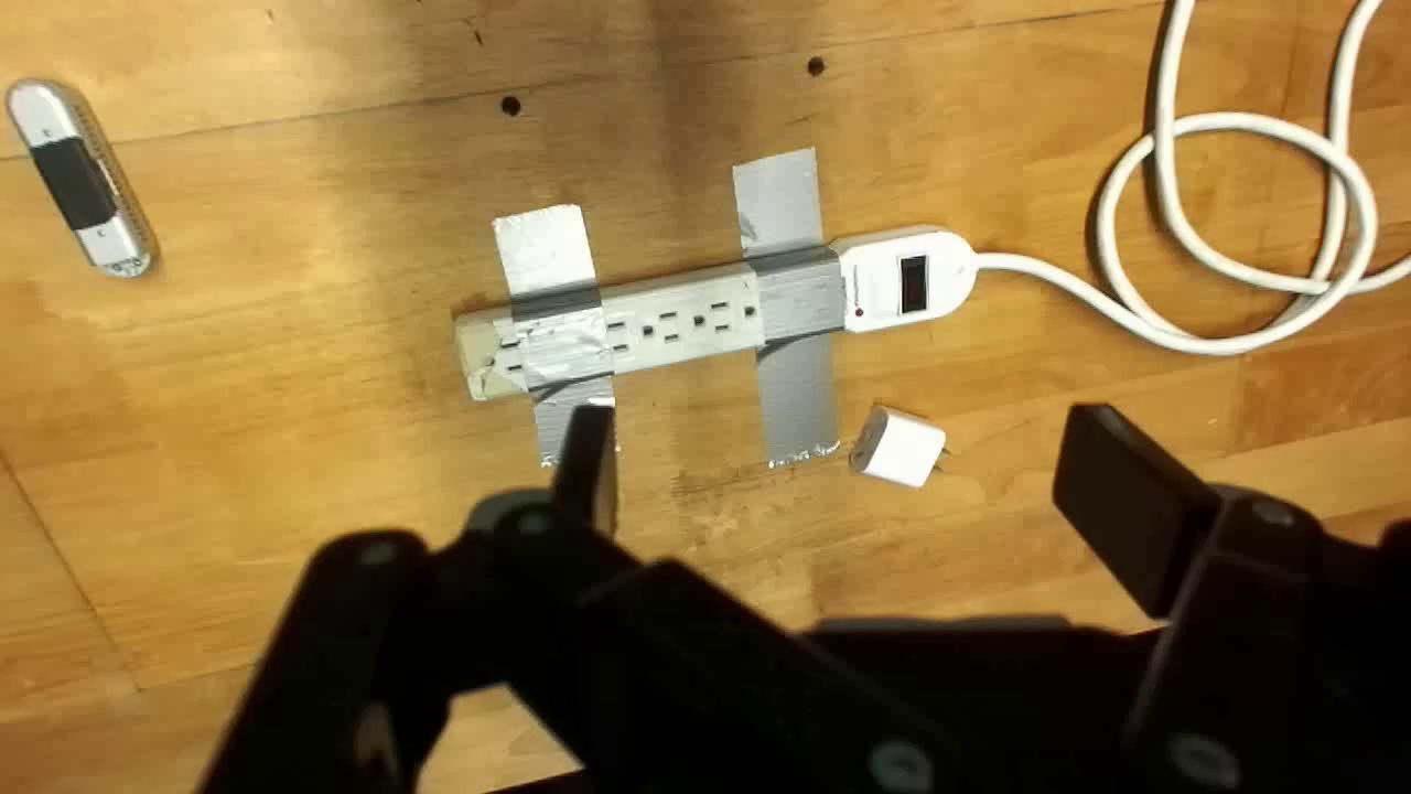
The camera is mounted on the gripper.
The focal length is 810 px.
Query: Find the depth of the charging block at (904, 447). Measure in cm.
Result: 49.8 centimetres
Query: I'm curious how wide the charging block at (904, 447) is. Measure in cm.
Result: 5.1 centimetres
